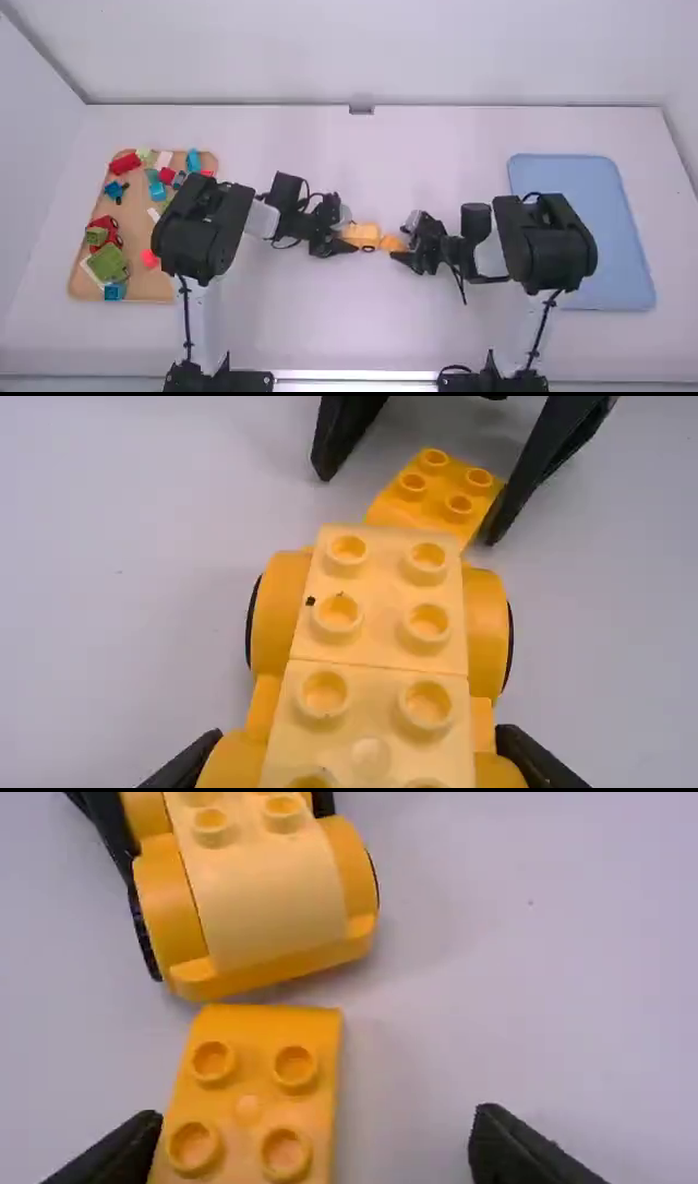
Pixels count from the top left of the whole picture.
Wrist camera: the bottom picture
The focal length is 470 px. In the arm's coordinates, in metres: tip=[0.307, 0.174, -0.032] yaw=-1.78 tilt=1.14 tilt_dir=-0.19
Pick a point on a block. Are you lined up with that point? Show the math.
Block: pixel (246, 1119)
Where the gripper would land, going straight down: (320, 1134)
Gap right in the picture: about -0.013 m
Gap up in the picture: about -0.001 m
Picture right, in the arm's axes = (cos(yaw), sin(yaw)) = (cos(-1.78), sin(-1.78)) = (-0.208, -0.978)
Picture up, in the arm's axes = (-sin(yaw), cos(yaw)) = (0.978, -0.208)
Move = gap right * picture right + gap up * picture up = -0.013 * (-0.208, -0.978) + (-0.001) * (0.978, -0.208) = (0.002, 0.013) m
Target = tip + move = (0.307, 0.174) + (0.002, 0.013) = (0.309, 0.187) m
Distance to move = sqrt(0.002^2 + 0.013^2) = 0.013 m
Lined up (within 0.02 m)? 0.013 < 0.02, so yes
